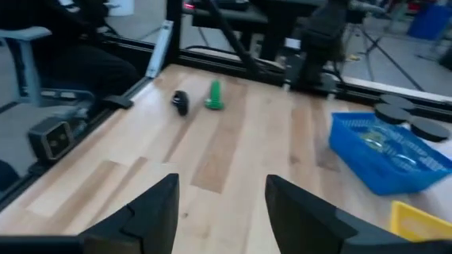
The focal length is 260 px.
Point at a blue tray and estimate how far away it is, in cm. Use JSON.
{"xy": [391, 178], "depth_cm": 34.3}
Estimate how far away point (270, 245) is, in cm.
29.2
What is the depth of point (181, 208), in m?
0.322
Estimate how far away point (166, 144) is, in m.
0.419
